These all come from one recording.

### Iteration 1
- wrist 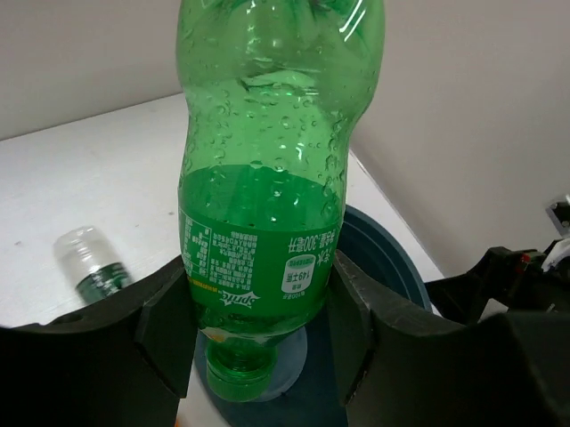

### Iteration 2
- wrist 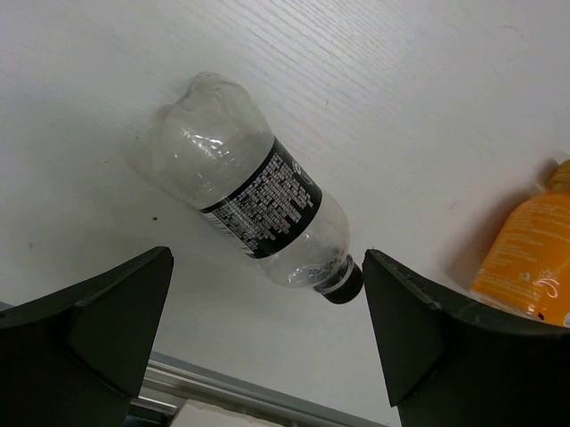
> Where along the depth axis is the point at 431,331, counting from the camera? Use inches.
3.2
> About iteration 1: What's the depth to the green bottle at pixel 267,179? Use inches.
3.9
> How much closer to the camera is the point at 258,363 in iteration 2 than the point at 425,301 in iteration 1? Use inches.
3.2
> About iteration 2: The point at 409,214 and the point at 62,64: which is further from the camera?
point at 409,214
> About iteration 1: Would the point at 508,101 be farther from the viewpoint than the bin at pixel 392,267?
Yes.
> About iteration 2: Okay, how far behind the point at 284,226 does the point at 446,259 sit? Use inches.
3.7
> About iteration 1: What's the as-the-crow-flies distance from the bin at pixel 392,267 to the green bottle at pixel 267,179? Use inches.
12.4
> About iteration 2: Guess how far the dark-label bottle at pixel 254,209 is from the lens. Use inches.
6.6
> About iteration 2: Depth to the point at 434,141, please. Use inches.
9.1
